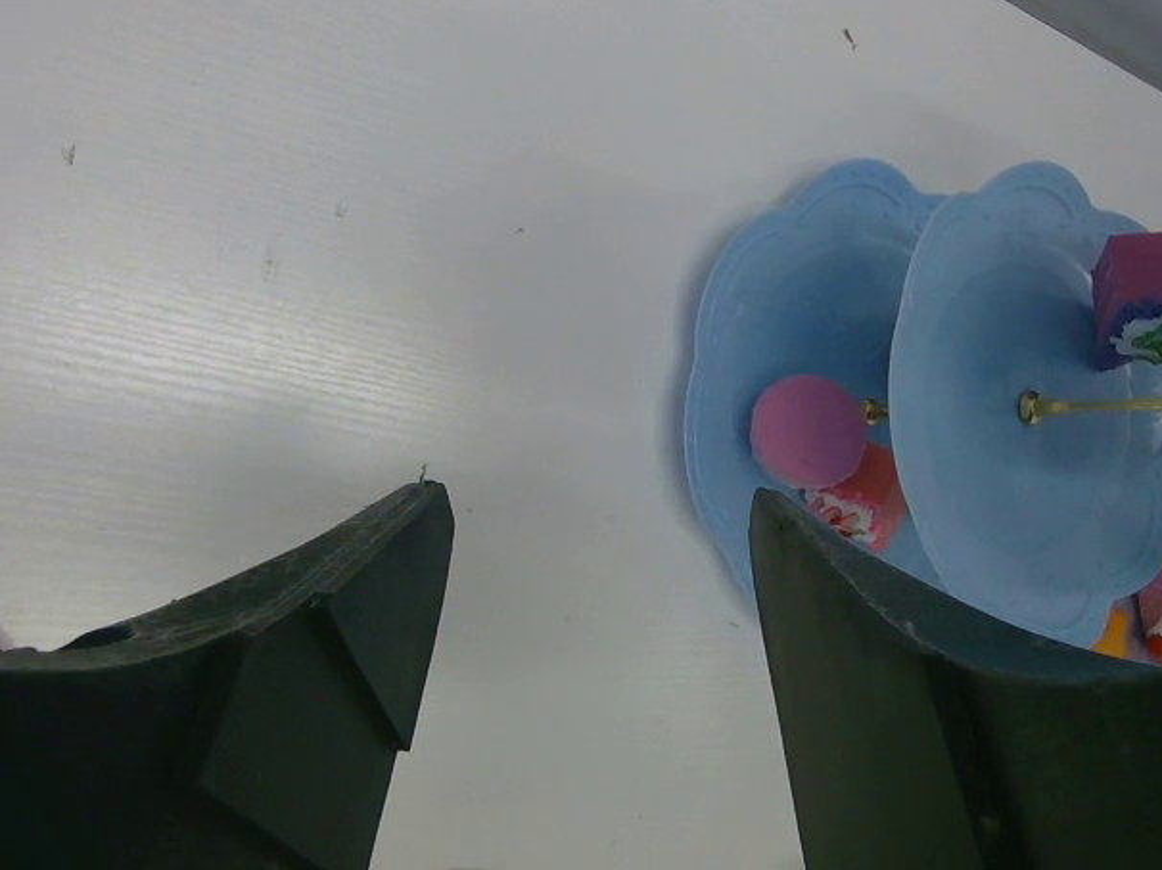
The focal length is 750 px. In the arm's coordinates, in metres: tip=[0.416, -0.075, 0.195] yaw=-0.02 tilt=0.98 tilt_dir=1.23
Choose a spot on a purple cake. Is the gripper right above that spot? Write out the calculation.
Purple cake: at (1147, 276)
Spot straight below the gripper: (426, 461)
Offset right in the image ≈ 0.255 m
Offset up in the image ≈ 0.076 m
Image right, in the arm's axes = (cos(yaw), sin(yaw)) = (cos(-0.02), sin(-0.02)) = (1.000, -0.020)
Image up, in the arm's axes = (-sin(yaw), cos(yaw)) = (0.020, 1.000)
Move = offset right × image right + offset up × image up = 0.255 × (1.000, -0.020) + 0.076 × (0.020, 1.000) = (0.257, 0.071) m
Target = tip + move = (0.416, -0.075) + (0.257, 0.071) = (0.673, -0.004) m
Distance to move = √(0.257² + 0.071²) = 0.267 m
Lined up (within 0.02 m)? 0.267 ≥ 0.02, so no
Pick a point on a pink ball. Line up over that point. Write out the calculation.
Pink ball: at (808, 424)
Spot straight below the gripper: (426, 461)
Offset right in the image ≈ 0.172 m
Offset up in the image ≈ 0.016 m
Image right, in the arm's axes = (cos(yaw), sin(yaw)) = (cos(-0.02), sin(-0.02)) = (1.000, -0.020)
Image up, in the arm's axes = (-sin(yaw), cos(yaw)) = (0.020, 1.000)
Move = offset right × image right + offset up × image up = 0.172 × (1.000, -0.020) + 0.016 × (0.020, 1.000) = (0.172, 0.013) m
Target = tip + move = (0.416, -0.075) + (0.172, 0.013) = (0.588, -0.062) m
Distance to move = √(0.172² + 0.013²) = 0.172 m
Lined up already (within 0.02 m)? 0.172 ≥ 0.02, so no
